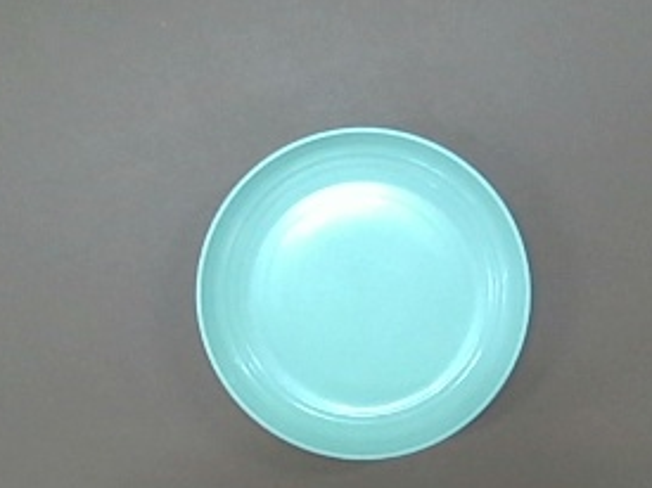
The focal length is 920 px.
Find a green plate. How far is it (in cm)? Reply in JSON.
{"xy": [363, 292], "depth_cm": 56.2}
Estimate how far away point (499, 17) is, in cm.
55.1
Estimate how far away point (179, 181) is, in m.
0.56
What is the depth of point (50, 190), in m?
0.57
